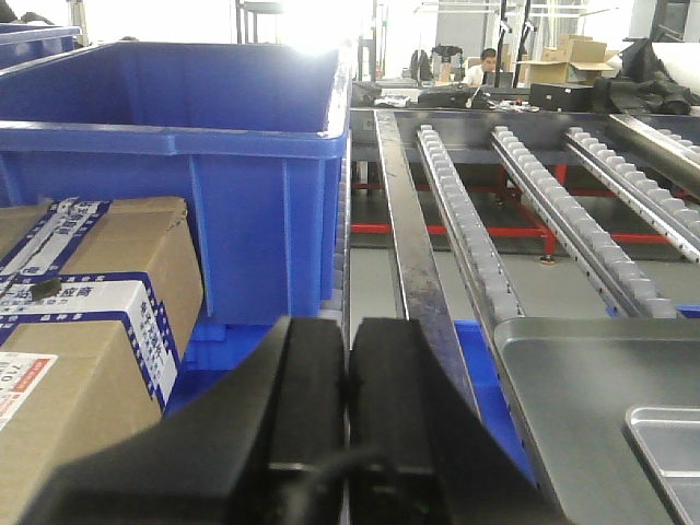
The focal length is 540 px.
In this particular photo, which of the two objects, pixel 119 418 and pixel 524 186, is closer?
pixel 119 418

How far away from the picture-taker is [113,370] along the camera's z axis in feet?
0.858

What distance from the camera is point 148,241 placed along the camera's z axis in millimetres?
338

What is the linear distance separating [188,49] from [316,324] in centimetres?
77.3

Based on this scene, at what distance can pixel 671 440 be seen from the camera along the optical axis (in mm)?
360

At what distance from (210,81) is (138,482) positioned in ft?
2.765

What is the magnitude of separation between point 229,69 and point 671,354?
670 millimetres

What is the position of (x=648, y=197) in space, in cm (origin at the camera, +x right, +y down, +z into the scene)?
(44.6, -5.9, 78.8)

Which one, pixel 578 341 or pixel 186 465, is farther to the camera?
pixel 578 341

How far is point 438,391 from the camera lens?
8.9 cm

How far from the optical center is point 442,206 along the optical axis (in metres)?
0.780

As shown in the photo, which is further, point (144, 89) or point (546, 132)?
point (546, 132)

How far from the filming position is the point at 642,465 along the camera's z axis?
1.119ft

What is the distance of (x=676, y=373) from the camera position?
16.41 inches

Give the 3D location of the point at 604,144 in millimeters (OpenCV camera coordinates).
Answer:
(494, -174, 1014)

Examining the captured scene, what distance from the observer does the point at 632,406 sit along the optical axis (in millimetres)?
385

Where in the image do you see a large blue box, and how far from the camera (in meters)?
(176,143), 0.353 meters
